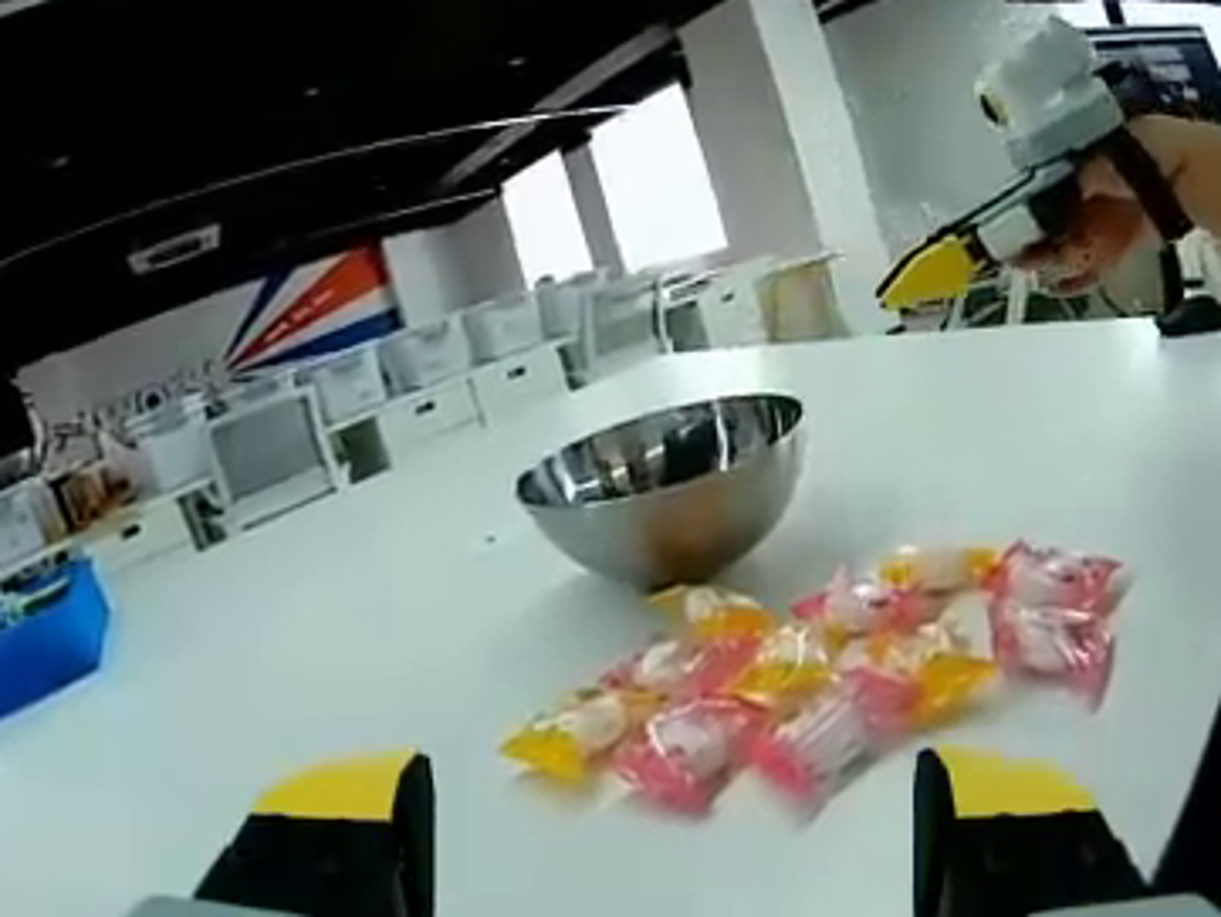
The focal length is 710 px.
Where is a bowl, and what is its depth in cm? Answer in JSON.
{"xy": [667, 492], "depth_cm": 38.4}
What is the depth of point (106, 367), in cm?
499.8
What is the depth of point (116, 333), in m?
5.05
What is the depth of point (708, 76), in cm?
441.9
